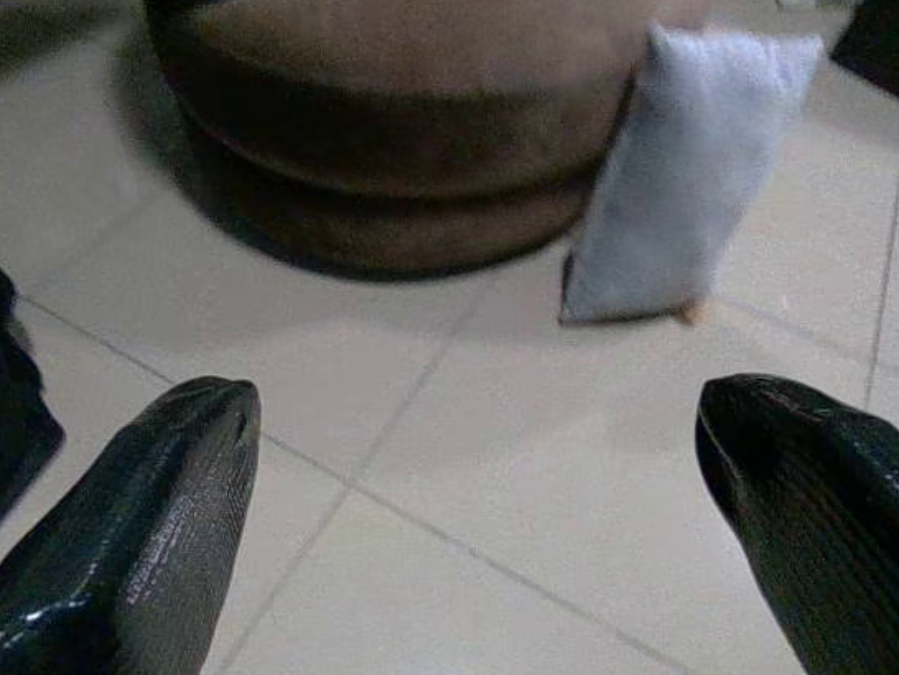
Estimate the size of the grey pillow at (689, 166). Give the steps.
Real span ≈ 39.2 cm
Edges: (633, 318), (740, 33)
Span in pixels = √((740 - 633)² + (318 - 33)²) = 304 px
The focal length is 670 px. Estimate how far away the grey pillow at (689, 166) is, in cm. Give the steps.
Distance = focal length × real span / span in pixels = 670 × 39.2 / 304 = 86.4 cm
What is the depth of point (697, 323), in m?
1.023
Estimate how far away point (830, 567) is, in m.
0.072
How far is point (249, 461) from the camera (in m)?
0.101
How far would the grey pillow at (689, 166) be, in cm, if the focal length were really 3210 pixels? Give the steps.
Distance = focal length × real span / span in pixels = 3210 × 39.2 / 304 = 413.9 cm
